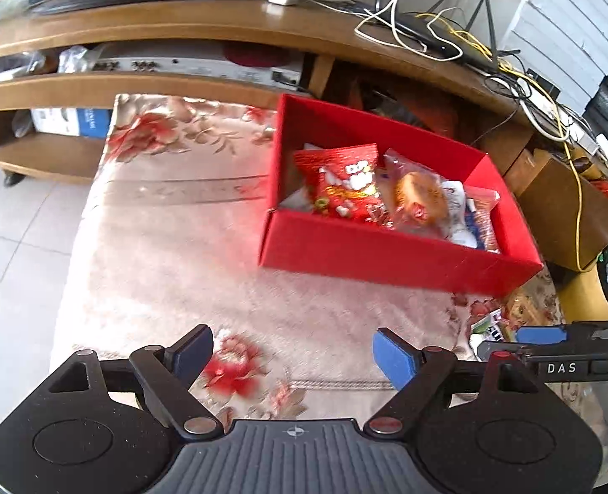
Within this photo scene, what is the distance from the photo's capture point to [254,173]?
0.329 metres

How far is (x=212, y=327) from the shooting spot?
8.67 inches

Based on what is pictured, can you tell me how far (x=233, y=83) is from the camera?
0.350 metres

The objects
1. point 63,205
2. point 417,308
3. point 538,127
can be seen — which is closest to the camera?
point 417,308

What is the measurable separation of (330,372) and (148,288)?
0.155 metres

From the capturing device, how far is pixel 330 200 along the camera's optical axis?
253 mm

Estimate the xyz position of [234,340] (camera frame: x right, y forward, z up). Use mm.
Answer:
(-50, 219, -68)

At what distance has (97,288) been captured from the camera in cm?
21.0

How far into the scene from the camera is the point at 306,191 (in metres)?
0.283

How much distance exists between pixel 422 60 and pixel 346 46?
126 millimetres

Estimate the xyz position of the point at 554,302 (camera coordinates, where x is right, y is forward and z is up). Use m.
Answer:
(0.353, 0.336, -0.073)

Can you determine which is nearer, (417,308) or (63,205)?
(417,308)

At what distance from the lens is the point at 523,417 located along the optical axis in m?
0.052

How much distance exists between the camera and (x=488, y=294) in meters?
0.302

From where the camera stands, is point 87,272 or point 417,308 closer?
point 87,272

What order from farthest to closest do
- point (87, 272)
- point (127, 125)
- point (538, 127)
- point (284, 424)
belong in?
point (538, 127)
point (127, 125)
point (87, 272)
point (284, 424)

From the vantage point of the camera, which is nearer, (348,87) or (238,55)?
(238,55)

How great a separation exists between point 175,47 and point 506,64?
63.5 cm

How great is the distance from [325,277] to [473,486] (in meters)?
0.235

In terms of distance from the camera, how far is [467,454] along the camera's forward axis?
4.6 centimetres

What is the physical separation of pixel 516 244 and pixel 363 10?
49.5cm

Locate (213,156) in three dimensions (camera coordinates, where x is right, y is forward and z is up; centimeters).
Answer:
(-9.9, 33.0, 10.1)

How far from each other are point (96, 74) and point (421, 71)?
440mm
